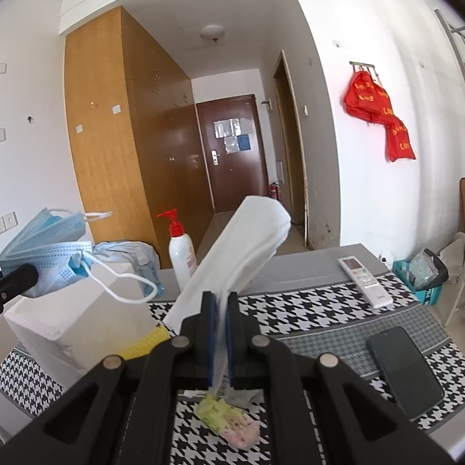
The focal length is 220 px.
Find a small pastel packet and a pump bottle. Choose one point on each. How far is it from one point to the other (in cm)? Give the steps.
Small pastel packet: pixel (230, 422), depth ≈ 19.0 cm
Pump bottle: pixel (181, 247), depth ≈ 43.0 cm
Gap in the image plane ≈ 21.0 cm
Depth gap = 43.0 − 19.0 = 24.0 cm
Distance = √(gap in the image plane² + depth gap²) = √(21.0² + 24.0²) = 31.9 cm
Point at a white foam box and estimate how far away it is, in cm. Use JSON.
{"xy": [74, 320], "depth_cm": 19.2}
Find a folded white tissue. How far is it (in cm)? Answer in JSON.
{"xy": [244, 247], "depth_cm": 13.3}
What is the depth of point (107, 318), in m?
0.243
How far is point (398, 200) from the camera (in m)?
1.145
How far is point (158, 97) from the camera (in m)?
1.742
